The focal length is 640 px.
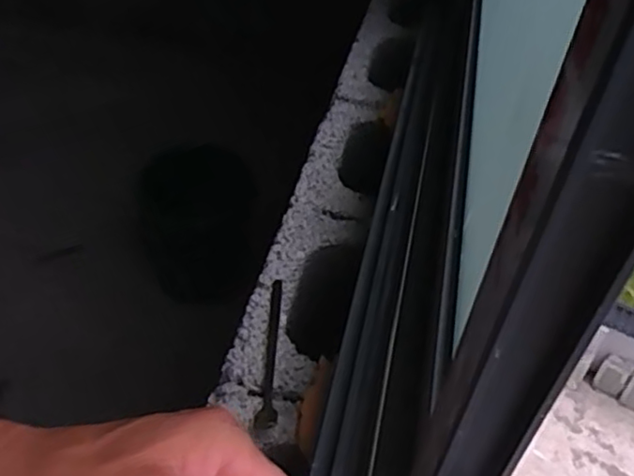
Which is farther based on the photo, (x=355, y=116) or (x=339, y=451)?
(x=355, y=116)

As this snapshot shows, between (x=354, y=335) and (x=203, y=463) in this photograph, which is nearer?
(x=203, y=463)

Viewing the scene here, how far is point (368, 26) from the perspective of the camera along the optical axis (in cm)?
81.5

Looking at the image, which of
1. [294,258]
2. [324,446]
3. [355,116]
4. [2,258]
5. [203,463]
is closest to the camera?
[203,463]

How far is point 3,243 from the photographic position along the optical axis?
163.5cm

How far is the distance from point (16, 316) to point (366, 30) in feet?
4.352

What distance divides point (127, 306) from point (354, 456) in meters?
1.518

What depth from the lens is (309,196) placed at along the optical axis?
0.586 m

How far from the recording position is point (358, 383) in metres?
0.408

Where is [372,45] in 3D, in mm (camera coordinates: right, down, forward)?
(69, -239, 793)

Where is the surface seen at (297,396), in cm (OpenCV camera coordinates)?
(-1.3, 10.9, 43.9)

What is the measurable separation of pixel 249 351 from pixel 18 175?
138.8cm

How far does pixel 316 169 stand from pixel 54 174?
48.39 inches

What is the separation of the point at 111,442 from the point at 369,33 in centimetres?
67.0

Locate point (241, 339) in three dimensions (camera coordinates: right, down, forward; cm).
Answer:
(-5.5, 7.5, 46.9)

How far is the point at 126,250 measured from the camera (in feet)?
5.659

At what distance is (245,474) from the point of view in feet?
0.861

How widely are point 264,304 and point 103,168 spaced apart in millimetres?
1290

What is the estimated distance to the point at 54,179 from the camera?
1.643 metres

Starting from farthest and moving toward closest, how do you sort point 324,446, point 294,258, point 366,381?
point 294,258, point 366,381, point 324,446

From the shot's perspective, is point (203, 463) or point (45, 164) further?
point (45, 164)

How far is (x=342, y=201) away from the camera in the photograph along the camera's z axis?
585mm

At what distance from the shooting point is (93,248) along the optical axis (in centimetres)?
168.1
